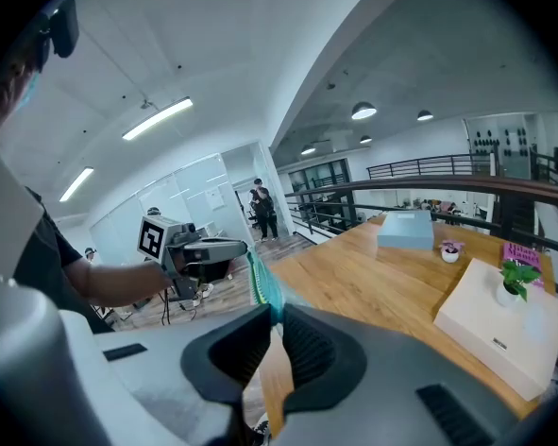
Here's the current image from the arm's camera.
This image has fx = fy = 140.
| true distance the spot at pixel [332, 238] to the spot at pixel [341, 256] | 0.21 metres |
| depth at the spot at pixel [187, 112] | 2.10 metres |
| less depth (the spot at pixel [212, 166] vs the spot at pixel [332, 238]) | the spot at pixel [332, 238] |
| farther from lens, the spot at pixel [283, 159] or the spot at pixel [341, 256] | the spot at pixel [283, 159] |
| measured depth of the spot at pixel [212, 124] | 2.59 metres |
